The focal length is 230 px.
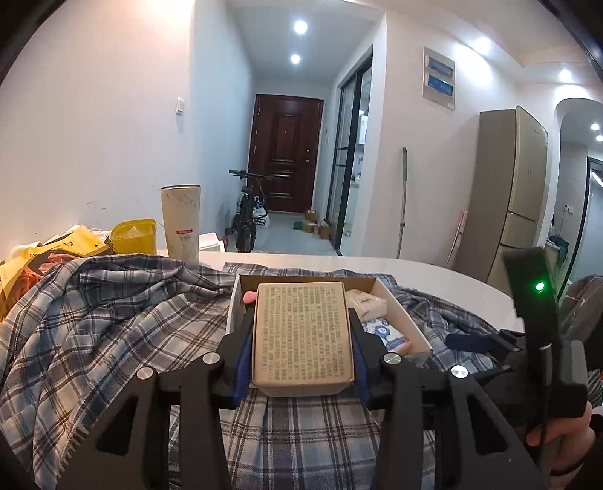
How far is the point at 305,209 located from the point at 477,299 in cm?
391.9

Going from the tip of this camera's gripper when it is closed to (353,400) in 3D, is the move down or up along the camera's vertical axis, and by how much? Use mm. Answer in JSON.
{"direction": "down", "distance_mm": 121}

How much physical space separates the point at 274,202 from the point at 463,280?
385.7 cm

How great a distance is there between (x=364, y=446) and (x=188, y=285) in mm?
326

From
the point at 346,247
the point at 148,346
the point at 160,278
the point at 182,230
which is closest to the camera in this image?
the point at 148,346

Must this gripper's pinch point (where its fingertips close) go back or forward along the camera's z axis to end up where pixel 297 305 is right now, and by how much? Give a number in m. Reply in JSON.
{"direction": "back", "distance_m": 0.026}

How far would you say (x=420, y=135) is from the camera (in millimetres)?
1354

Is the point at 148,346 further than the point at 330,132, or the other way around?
the point at 330,132

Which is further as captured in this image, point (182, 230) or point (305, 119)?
point (305, 119)

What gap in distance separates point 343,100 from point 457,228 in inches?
88.29

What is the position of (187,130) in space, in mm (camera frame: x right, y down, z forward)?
(-723, -784, 1181)

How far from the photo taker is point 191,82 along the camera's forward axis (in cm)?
102.3

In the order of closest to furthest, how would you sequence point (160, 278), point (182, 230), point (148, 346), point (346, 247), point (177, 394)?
point (177, 394)
point (148, 346)
point (160, 278)
point (182, 230)
point (346, 247)

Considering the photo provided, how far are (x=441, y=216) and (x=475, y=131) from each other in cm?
84.6

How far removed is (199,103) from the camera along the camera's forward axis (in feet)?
4.056

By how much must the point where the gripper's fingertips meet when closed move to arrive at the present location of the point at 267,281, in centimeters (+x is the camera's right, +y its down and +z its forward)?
(-5.4, 0.8, 23.1)

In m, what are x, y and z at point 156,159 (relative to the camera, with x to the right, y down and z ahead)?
(-0.713, -0.467, 0.904)

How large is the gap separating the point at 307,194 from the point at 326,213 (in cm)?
99.1

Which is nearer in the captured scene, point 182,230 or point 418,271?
point 182,230

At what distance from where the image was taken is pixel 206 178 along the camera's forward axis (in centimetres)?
175.7

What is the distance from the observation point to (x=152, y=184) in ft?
3.009

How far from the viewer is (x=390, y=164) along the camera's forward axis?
56.38 inches

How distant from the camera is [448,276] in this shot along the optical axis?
21.93 inches

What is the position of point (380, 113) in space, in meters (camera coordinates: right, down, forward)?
(0.548, -0.972, 1.321)

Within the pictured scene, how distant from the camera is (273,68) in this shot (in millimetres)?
2674

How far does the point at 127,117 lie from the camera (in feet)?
1.930

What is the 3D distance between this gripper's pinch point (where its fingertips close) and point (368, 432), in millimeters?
158
